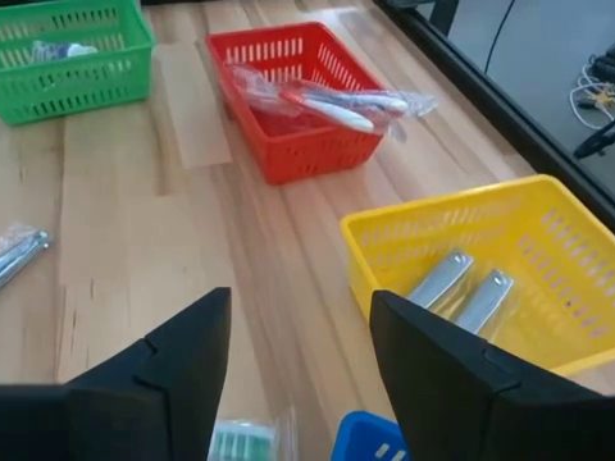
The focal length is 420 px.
Q1. How far is the surface at 130,156 beyond the surface at 131,365 as seen from the camera? (in millimeters) Number only.
A1. 269

Q2. What's the 3D distance the surface at 67,121 to the surface at 358,327? (in millimeters) Number only.
A2. 305

Q3. In terms of distance from the camera, by what margin does the surface at 67,121 exceed the surface at 395,305? (in millimeters) Number only.
A3. 257

Q4. Guess how far the surface at 358,327 is from the lens. (in millimeters) Number only.
A4. 260

Q5. Looking at this photo, what's the depth of the surface at 419,214? (in millimeters) Number only.
A5. 258

Q6. What is the depth value of the surface at 208,274? (in millimeters) Number only.
A6. 271

